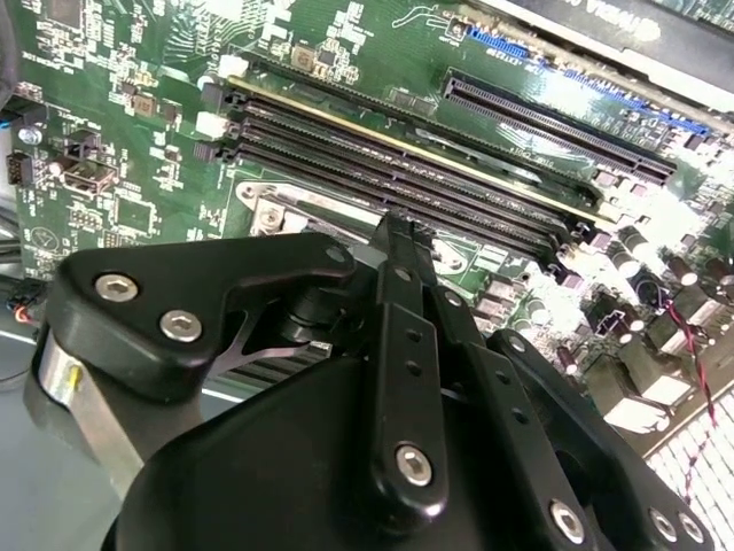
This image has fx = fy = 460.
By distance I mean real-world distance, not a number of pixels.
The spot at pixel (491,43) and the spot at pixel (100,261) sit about 13 centimetres from each other.
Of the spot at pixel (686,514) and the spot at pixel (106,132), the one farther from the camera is the spot at pixel (106,132).
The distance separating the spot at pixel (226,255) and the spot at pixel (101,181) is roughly 12 centimetres.
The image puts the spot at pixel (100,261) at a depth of 7 centimetres.
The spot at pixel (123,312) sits 7 centimetres from the camera.
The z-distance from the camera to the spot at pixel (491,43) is 15 centimetres.
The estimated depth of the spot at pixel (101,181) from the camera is 18 centimetres.
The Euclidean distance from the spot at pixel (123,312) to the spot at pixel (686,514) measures 10 centimetres.
